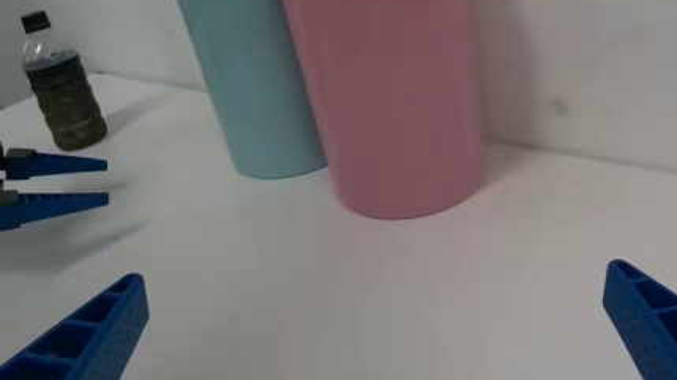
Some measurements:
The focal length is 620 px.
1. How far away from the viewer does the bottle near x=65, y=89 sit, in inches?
Roughly 31.4 inches
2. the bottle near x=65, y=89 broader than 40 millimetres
Yes
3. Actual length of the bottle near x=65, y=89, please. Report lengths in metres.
Roughly 0.184 metres
